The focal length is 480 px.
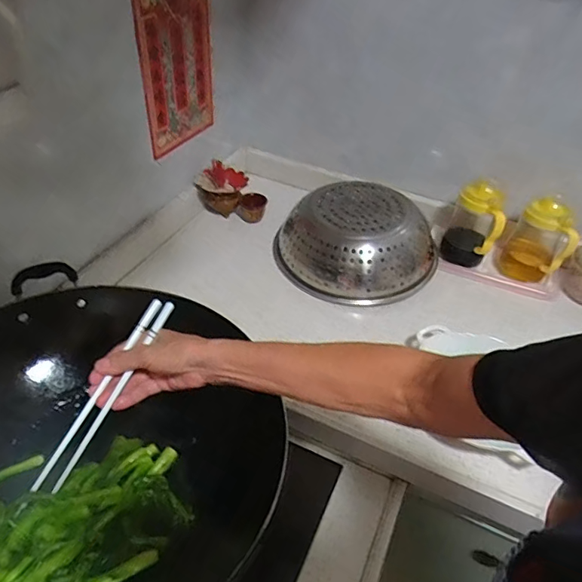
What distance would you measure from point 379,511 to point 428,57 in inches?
30.40

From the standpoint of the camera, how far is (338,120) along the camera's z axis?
1.043 m

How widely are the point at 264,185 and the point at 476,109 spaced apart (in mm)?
484

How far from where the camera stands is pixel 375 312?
2.714 ft

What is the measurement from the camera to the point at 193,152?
949 millimetres

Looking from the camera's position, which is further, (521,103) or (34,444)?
(521,103)

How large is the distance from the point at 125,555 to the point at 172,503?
0.209ft

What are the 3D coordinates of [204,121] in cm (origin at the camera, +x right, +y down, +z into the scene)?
(-17.0, -33.3, 93.5)

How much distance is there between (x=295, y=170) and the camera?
1100 millimetres

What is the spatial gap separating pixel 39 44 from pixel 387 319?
0.634 meters

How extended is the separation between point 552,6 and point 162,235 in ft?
2.403

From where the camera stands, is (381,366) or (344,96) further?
(344,96)

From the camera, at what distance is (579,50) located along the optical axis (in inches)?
29.85

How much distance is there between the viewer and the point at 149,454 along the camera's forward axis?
56.2 centimetres

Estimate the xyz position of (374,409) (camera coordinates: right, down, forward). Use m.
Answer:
(0.076, 0.108, 0.432)

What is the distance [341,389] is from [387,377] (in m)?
0.044

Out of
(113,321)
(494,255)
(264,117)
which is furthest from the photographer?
(264,117)

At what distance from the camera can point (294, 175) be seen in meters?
1.107

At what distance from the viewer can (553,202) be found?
0.816 meters

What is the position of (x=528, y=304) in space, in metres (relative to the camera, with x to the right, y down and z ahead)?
(0.433, 0.024, 0.865)

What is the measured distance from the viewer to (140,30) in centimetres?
71.4

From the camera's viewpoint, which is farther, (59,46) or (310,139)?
(310,139)

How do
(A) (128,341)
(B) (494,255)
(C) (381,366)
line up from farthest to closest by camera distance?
(B) (494,255), (A) (128,341), (C) (381,366)
